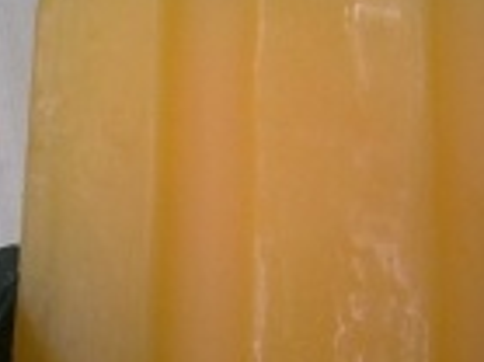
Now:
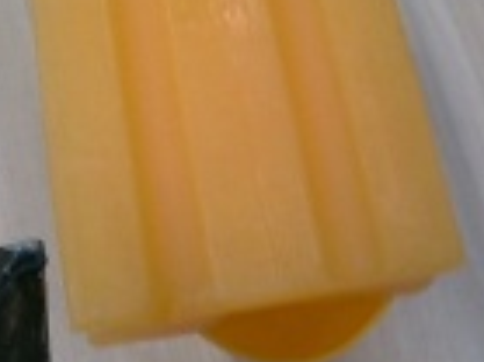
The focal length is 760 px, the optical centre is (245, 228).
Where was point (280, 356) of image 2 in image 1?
hidden
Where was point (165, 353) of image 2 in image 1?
hidden
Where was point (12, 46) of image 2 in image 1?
hidden
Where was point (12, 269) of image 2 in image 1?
on the gripper
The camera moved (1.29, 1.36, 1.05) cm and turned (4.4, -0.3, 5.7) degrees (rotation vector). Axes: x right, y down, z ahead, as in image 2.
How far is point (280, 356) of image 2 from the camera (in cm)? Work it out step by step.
In image 1: hidden, so can't triangulate
Depth ≈ 15.7 cm
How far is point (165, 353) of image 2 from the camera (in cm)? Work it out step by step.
In image 1: hidden, so can't triangulate
Depth ≈ 21.5 cm
